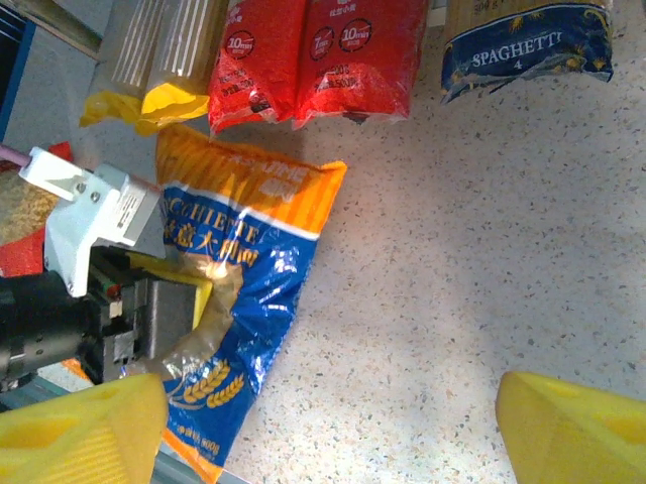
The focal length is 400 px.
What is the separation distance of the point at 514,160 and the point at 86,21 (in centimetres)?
62.0

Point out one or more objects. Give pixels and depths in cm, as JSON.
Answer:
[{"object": "blue bag", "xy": [252, 267], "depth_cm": 28.7}]

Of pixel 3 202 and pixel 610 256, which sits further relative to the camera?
pixel 3 202

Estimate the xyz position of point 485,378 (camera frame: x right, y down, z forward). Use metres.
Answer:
(0.101, 0.084, 0.248)

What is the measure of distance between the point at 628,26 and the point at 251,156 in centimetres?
26.5

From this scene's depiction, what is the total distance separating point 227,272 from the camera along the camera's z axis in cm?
29.1

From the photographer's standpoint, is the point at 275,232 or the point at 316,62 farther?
the point at 275,232

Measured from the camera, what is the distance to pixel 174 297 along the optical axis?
0.257 metres

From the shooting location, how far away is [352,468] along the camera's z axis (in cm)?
27.4

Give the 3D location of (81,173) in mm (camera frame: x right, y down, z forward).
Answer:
(-145, -43, 233)

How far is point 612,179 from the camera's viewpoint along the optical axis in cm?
23.7

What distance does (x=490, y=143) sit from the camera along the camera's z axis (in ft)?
0.899

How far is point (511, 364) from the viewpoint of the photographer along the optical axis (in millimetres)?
243

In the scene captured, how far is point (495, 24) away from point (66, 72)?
60.9cm

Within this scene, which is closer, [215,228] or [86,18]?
[215,228]

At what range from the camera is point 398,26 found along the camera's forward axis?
219mm

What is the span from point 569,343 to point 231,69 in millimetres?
272

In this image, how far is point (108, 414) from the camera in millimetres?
71
